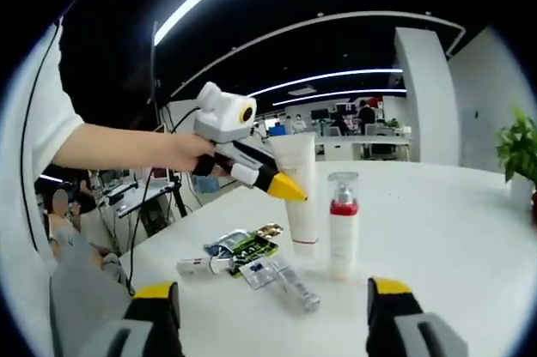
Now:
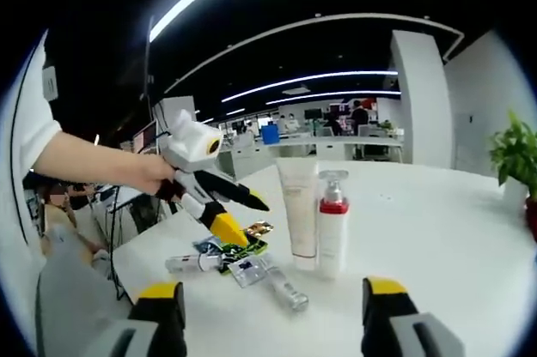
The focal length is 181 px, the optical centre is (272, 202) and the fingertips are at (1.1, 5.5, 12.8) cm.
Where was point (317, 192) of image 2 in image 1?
[327, 194]
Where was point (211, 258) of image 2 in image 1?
[222, 261]
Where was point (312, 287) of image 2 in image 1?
[323, 287]
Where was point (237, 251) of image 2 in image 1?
[248, 254]
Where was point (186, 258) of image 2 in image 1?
[198, 261]
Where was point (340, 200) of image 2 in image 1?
[350, 201]
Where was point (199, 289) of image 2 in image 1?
[210, 291]
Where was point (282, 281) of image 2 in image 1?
[293, 282]
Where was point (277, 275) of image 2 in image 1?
[288, 276]
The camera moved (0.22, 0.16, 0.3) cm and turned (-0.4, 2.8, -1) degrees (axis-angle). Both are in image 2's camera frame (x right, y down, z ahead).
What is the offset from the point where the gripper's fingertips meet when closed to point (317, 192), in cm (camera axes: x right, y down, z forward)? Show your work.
In image 1: (327, 194)
Lens distortion: small
With the camera's turn undone = (327, 194) rotated by (0.4, -2.8, 1) degrees = (318, 194)
Parallax in y = 194 − 192 = 2 px, too small to triangulate
Depth ≈ 23.4 cm
Right of the camera ≈ 6.0 cm
Down from the camera ≈ -1.3 cm
From the fingertips = (right, down, depth) − fingertips = (6.0, -1.3, 23.4) − (1.1, 5.5, 12.8) = (4.9, -6.8, 10.6) cm
Is that point where the fingertips would close? no
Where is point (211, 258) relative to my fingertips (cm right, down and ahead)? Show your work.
In image 1: (222, 261)
Lens distortion: small
With the camera's turn undone = (222, 261) rotated by (0.4, -2.8, 1) degrees = (211, 260)
Parallax in y = 260 − 258 = 2 px, too small to triangulate
Depth ≈ 31.3 cm
Right of the camera ≈ -11.3 cm
Down from the camera ≈ 10.6 cm
From the fingertips = (right, down, depth) − fingertips = (-11.3, 10.6, 31.3) − (1.1, 5.5, 12.8) = (-12.4, 5.1, 18.5) cm
Is that point where the fingertips would close? no
